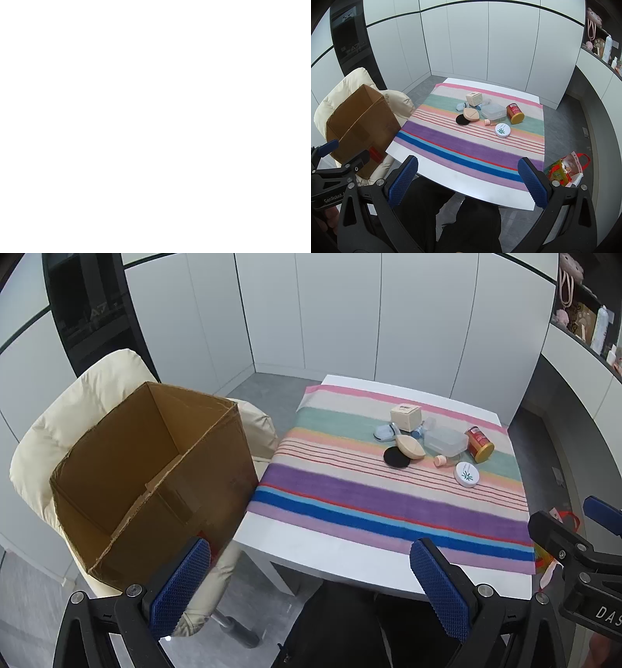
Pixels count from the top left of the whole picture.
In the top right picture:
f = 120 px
What distance separates the white round compact located at (503,130) from the camera, in centimetres? Roughly is fine. Digits only.
40

Give me the depth of the striped cloth located at (466,143). Measure in centimetres. Roughly is fine. Digits only.
39

Length of the straight line joining the white table located at (459,184) and the spot at pixel (524,68), in centimetres? Roughly is fine. Digits only.
118

How far is the gold lid located at (517,119) from me, looking through this camera, in centimetres? Roughly is fine. Digits only.
42

State how much farther from the camera the spot at pixel (552,44) is than the beige carton located at (474,98). Measure in centimetres. Roughly is fine. Digits only.
22

